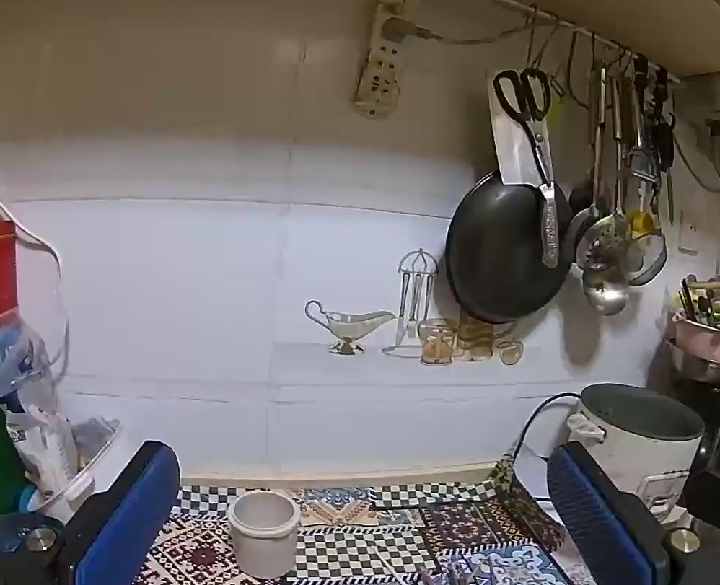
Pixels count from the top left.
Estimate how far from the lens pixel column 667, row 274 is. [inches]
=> Roughly 30.8 in.
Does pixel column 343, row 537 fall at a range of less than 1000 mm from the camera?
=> Yes.
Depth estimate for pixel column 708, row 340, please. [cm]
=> Roughly 63.9 cm.
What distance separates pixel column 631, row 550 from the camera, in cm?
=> Roughly 6.4 cm.
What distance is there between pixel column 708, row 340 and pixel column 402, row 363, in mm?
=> Roughly 586 mm.
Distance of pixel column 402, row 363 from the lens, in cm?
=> Roughly 68.5 cm.
